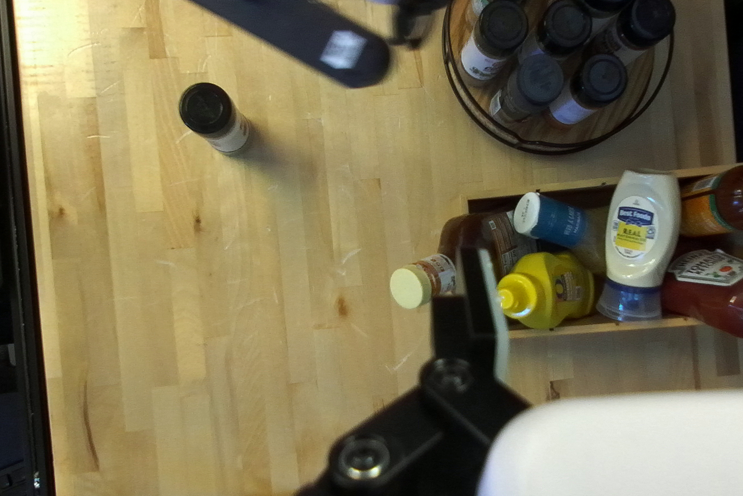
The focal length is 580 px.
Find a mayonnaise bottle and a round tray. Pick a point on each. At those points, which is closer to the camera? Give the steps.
Mayonnaise bottle: pixel (644, 204), depth ≈ 50.8 cm
Round tray: pixel (534, 136), depth ≈ 61.5 cm
Depths: 50.8 < 61.5
Closer to the camera: mayonnaise bottle
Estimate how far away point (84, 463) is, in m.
0.59
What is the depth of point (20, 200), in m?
0.58
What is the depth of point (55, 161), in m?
0.59
